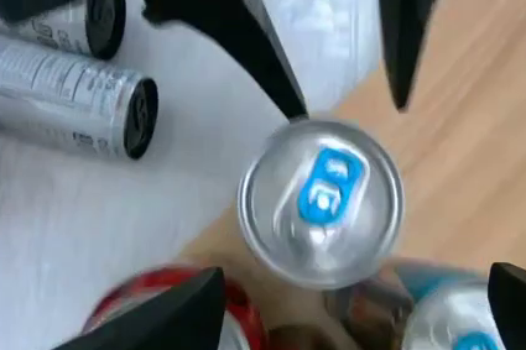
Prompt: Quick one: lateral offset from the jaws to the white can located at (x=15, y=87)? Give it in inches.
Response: left 7.0 inches

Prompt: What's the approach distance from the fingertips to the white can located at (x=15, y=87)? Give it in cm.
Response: 13.5 centimetres

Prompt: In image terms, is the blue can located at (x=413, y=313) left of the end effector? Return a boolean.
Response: false

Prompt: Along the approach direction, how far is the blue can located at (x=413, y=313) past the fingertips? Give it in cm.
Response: 1.6 centimetres

